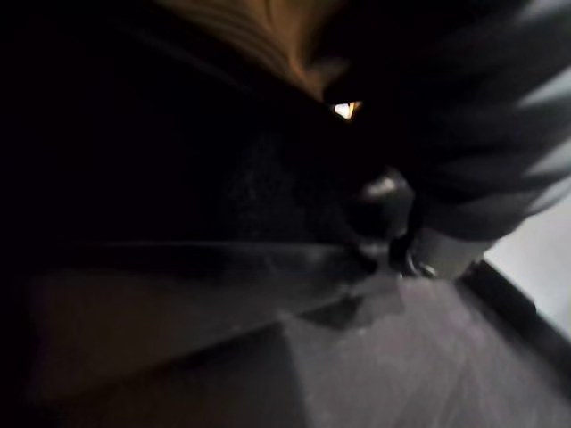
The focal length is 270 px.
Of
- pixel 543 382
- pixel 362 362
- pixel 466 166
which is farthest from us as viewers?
pixel 543 382

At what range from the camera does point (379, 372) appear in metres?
0.11

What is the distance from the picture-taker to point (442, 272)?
0.12 m

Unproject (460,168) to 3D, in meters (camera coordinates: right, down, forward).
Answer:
(0.045, -0.015, 0.074)

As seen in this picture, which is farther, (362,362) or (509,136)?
(362,362)

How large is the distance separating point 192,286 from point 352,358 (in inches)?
2.63

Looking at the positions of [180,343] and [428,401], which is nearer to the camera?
[180,343]

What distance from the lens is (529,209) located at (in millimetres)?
79

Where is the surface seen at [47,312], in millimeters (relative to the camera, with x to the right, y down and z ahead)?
(-56, 20, 61)

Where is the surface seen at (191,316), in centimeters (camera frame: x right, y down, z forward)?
(-3.2, 2.9, 8.4)

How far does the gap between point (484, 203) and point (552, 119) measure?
0.102 ft

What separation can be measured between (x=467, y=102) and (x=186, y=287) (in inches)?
3.66

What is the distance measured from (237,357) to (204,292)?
2.4 centimetres

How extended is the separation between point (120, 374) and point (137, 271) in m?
0.03

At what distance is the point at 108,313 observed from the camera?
6.7 centimetres

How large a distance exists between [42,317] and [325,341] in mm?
86

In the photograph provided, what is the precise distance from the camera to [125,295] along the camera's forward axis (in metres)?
0.07

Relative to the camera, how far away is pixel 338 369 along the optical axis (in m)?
0.10

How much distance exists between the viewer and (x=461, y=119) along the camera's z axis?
0.199 ft

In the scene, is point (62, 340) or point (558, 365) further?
point (558, 365)

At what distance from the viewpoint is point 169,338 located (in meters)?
0.08

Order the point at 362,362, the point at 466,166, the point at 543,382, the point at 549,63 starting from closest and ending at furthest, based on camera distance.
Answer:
the point at 549,63, the point at 466,166, the point at 362,362, the point at 543,382

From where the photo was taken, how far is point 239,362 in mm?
83
